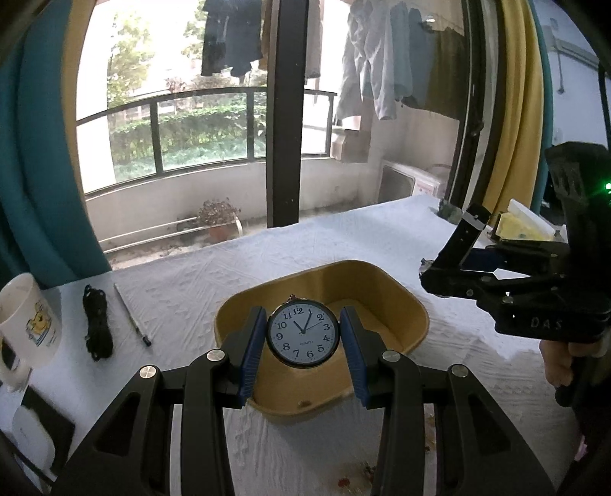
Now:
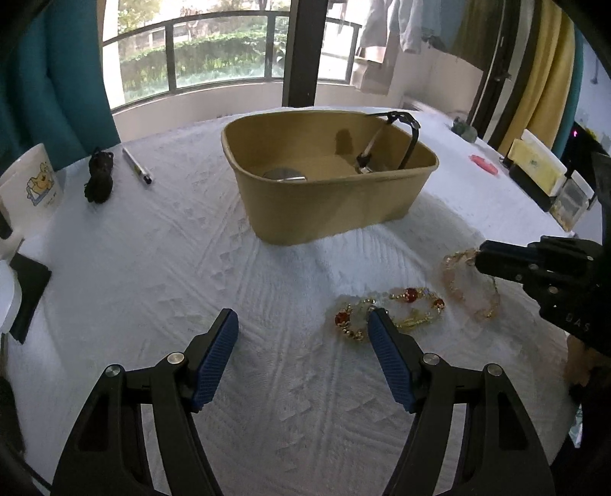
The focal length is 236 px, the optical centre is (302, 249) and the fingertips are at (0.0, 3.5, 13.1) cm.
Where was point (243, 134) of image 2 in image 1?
[231, 313]
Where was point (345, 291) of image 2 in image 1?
[344, 459]
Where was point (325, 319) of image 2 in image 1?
[331, 483]
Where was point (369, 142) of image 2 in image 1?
[358, 295]
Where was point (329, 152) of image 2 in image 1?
[319, 305]
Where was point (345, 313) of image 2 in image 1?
[346, 478]
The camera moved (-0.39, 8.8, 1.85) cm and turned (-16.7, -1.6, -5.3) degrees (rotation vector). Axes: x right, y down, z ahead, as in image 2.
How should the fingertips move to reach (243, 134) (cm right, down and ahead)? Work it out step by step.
Same point in image 1: (231, 313)
Lens distortion: too large to triangulate
Estimated depth ≈ 17.8 cm
Right of the camera ≈ -4.9 cm
Down from the camera ≈ -9.7 cm
From the fingertips = (right, down, depth) − fingertips = (-4.9, -9.7, 17.8) − (0.0, 3.5, 13.1) = (-4.9, -13.2, 4.7) cm
Between the fingers? no
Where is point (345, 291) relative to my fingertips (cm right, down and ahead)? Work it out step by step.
Same point in image 1: (344, 459)
Lens distortion: too large to triangulate
Estimated depth ≈ 13.9 cm
Right of the camera = (x − centre x) × depth / focal length = (345 − 302) × 13.9 / 236 = 2.5 cm
Down from the camera = (y − centre y) × depth / focal length = (291 − 249) × 13.9 / 236 = 2.5 cm
From the fingertips = (right, down, depth) − fingertips = (2.5, 2.5, 13.9) − (0.0, 3.5, 13.1) = (2.5, -1.0, 0.8) cm
Between the fingers? maybe
